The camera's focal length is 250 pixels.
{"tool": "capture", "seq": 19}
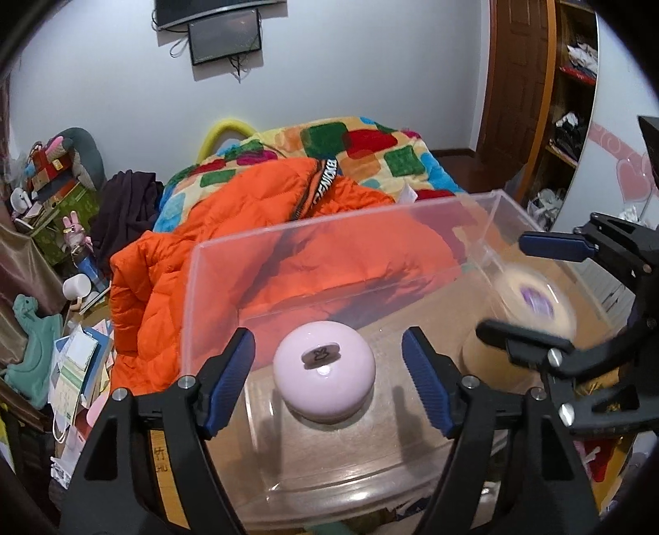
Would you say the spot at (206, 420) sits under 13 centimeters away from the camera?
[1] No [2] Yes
2
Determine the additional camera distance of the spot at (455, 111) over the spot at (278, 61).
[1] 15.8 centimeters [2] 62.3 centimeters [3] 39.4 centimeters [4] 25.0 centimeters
2
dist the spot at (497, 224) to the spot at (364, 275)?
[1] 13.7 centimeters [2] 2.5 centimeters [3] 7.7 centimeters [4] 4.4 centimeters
1
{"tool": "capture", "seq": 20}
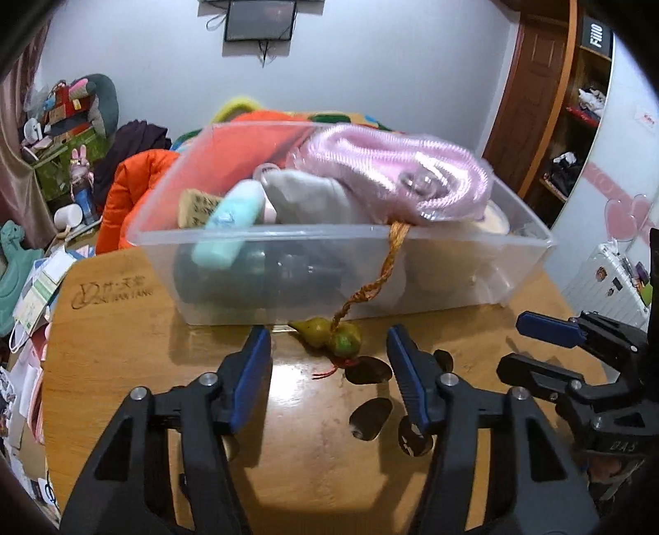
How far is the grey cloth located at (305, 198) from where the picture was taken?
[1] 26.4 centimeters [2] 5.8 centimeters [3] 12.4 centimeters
3
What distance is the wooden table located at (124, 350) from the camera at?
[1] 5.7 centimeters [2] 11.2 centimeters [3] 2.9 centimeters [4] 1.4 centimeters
2
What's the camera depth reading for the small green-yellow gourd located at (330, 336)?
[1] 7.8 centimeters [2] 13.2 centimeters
2
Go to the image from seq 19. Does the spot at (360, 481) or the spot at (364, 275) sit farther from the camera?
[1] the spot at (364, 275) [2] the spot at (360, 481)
1
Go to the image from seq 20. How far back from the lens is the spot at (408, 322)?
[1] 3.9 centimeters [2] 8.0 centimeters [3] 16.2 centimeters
3
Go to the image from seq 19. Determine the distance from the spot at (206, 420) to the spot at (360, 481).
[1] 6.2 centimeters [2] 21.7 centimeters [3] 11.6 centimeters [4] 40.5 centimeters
3
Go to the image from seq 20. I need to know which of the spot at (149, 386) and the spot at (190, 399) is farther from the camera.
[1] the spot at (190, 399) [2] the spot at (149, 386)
2
